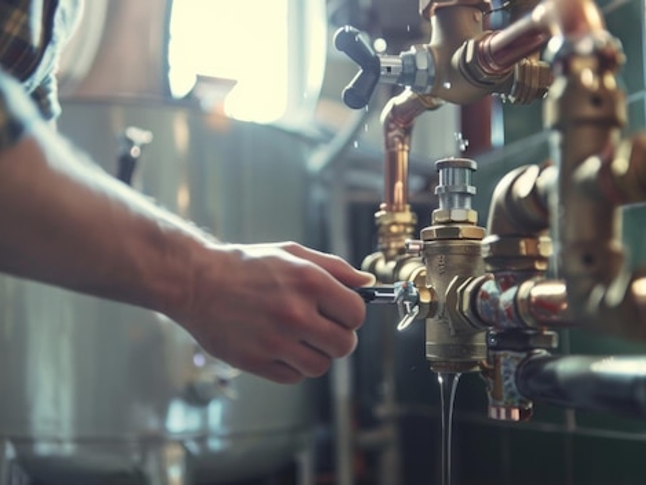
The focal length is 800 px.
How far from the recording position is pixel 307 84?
1.04 metres

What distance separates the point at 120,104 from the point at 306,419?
44cm

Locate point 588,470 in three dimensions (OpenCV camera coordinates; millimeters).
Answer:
(245, 210, 742)

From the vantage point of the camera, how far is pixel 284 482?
1.12m

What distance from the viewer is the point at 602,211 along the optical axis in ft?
0.90

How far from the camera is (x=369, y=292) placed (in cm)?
39

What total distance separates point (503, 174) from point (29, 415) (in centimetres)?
63

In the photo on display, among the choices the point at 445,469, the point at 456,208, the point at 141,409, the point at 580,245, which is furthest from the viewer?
the point at 141,409

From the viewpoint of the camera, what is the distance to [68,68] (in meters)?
0.95

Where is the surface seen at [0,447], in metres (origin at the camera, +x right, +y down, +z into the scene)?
(-0.34, 0.21, 0.84)

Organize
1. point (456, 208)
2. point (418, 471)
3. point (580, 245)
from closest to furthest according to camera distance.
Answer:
point (580, 245) < point (456, 208) < point (418, 471)

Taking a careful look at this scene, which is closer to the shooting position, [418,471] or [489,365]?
[489,365]

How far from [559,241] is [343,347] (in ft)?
0.38

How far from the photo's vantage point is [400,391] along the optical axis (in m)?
1.10

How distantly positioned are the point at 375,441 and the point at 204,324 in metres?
0.76

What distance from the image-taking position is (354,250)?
0.82 metres

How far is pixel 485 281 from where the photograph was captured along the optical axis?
0.39 m

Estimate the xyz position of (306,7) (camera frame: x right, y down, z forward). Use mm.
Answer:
(-20, -284, 973)

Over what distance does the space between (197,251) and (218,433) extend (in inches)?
23.9

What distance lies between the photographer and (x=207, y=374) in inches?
34.7

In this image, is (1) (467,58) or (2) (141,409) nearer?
(1) (467,58)

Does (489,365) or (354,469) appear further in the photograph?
(354,469)

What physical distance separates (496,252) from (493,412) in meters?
0.09
